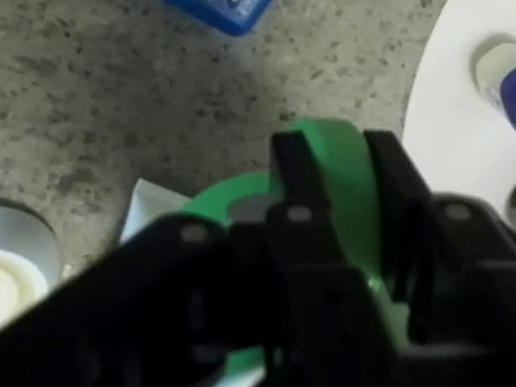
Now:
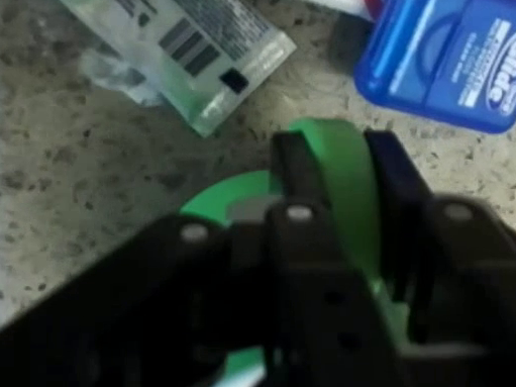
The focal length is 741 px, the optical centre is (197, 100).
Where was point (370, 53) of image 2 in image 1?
out of view
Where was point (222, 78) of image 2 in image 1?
out of view
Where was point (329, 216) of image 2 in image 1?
on the gripper
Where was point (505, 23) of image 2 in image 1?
out of view
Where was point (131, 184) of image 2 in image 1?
out of view
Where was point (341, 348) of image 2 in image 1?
on the gripper
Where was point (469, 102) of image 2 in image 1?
out of view
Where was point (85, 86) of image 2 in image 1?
out of view
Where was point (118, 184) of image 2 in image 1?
out of view
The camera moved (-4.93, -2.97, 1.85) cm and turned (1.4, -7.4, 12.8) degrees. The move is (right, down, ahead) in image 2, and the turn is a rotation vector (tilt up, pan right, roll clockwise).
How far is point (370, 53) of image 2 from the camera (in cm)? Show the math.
Same point in image 1: out of view, so can't triangulate
Depth by eye: about 19.9 cm
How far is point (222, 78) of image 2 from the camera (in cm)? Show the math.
Same point in image 1: out of view, so can't triangulate
Depth by eye: about 20.7 cm
